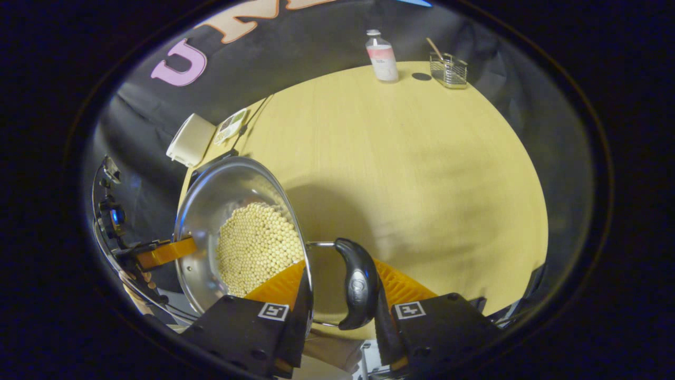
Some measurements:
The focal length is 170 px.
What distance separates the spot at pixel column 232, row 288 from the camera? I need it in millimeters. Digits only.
190

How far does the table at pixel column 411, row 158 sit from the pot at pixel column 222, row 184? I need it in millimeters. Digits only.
270

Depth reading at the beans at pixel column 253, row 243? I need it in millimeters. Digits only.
206

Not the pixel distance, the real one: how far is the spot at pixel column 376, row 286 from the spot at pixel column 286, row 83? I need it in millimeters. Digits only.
600

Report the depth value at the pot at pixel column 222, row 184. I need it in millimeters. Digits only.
190

